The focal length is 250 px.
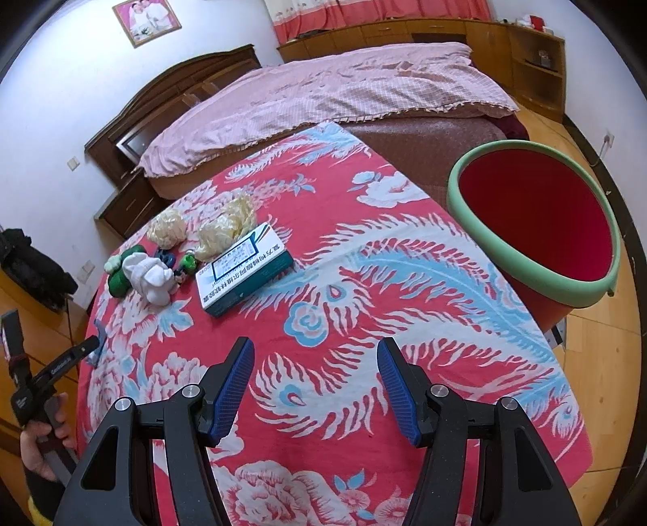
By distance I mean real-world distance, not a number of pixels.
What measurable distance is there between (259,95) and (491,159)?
1.438 metres

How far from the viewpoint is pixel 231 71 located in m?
1.776

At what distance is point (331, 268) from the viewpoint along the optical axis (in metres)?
0.199

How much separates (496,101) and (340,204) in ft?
1.831

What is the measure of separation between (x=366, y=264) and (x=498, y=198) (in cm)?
28.1

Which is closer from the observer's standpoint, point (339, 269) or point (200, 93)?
point (339, 269)

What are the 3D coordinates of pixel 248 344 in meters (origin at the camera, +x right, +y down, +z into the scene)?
(-0.032, 0.032, 0.111)

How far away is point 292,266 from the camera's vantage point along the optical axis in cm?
21.4

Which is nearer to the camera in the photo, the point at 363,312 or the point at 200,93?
the point at 363,312

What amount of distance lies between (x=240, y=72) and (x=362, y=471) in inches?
115.81

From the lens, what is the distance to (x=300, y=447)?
0.129 metres

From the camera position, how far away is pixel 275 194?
11.55 inches

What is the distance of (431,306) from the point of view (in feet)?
0.499

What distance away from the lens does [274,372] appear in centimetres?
16.4

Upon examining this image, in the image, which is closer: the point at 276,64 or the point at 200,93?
the point at 200,93

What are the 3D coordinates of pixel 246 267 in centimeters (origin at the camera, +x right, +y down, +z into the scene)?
(-6.1, -0.8, 20.5)

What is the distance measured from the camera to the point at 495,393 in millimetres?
106
